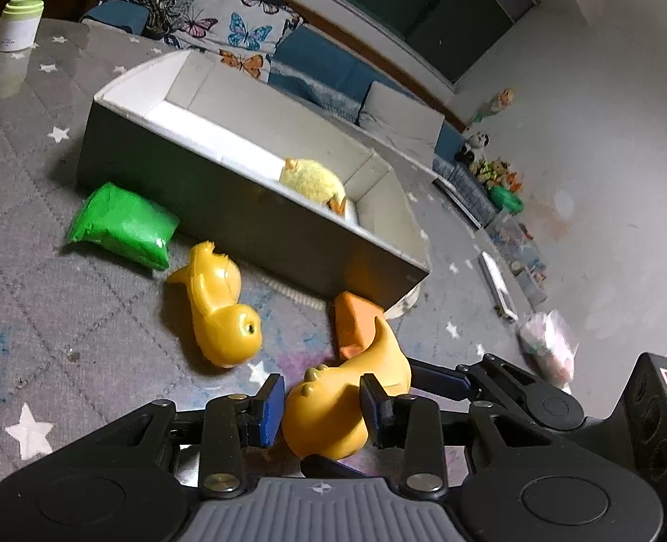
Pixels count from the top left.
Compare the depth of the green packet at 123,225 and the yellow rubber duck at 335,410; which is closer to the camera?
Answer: The yellow rubber duck
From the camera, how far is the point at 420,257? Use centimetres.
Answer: Approx. 29.2 cm
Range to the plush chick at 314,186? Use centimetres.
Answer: Approx. 29.1 cm
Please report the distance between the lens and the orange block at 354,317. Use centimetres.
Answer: Approx. 25.8 cm
